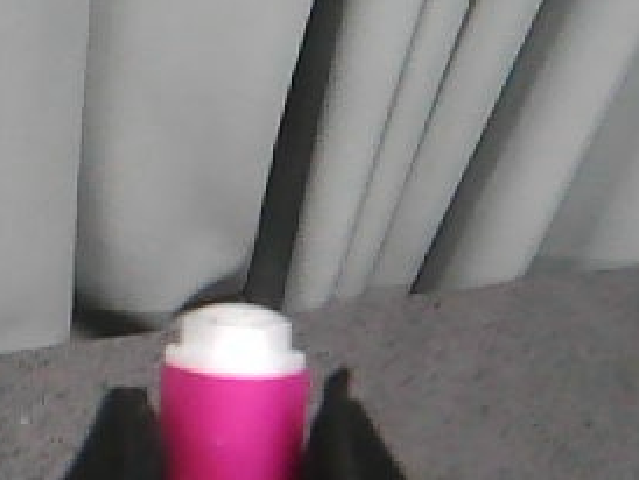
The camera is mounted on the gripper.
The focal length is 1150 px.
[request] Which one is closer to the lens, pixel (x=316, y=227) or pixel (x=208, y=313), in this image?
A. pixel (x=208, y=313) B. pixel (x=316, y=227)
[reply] A
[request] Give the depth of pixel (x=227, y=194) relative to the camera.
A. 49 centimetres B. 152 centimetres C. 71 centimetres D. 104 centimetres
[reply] A
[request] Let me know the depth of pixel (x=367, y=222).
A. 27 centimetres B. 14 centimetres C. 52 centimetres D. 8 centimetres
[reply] C
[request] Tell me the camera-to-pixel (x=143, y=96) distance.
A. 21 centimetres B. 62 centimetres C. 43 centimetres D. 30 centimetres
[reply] C
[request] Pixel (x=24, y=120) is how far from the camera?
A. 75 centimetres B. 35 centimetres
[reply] B
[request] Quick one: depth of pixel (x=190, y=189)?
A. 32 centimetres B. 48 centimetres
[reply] B
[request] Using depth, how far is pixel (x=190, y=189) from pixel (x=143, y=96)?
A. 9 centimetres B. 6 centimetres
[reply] B
